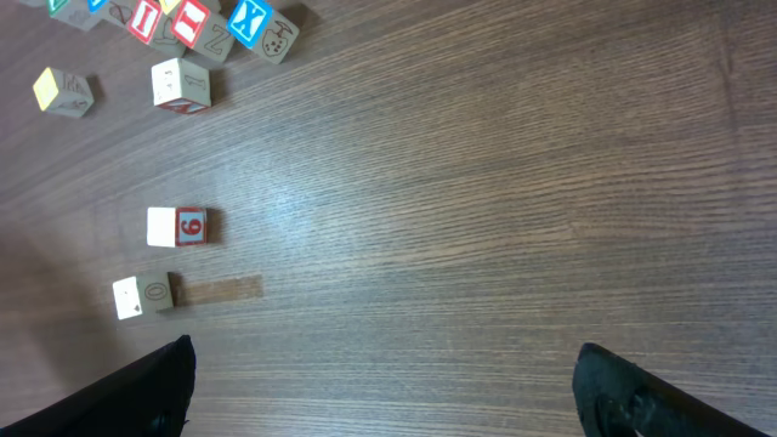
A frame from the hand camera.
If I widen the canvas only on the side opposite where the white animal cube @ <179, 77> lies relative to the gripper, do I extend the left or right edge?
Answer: Right
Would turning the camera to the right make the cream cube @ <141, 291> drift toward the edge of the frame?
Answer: Yes
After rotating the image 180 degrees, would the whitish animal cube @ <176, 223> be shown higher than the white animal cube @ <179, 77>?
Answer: Yes
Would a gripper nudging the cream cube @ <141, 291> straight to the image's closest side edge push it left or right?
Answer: Left
